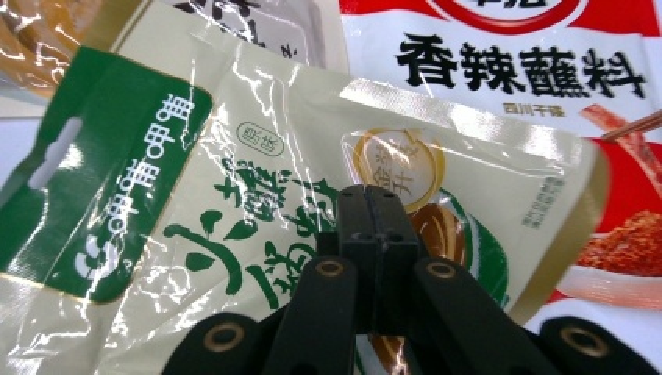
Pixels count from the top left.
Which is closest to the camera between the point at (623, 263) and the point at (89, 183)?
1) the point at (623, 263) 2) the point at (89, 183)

2

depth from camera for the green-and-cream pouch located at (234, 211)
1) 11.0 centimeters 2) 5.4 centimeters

1

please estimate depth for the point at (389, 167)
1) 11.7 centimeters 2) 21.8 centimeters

1

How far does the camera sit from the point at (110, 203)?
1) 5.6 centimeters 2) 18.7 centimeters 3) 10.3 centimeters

3

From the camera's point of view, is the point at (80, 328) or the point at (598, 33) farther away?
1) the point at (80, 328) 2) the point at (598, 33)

2

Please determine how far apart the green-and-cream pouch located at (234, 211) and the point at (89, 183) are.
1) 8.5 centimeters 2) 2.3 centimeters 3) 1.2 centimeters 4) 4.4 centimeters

4

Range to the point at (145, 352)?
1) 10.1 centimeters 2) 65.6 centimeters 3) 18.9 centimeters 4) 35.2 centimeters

1

